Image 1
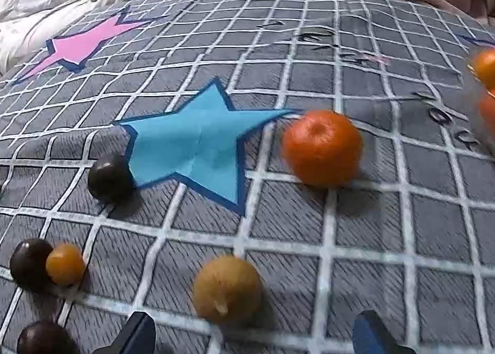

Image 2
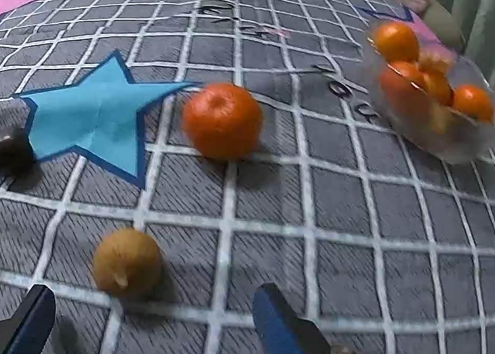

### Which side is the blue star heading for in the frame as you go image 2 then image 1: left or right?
Right.

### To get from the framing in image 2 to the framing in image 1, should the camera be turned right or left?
Left.

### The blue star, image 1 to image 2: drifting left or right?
Left.

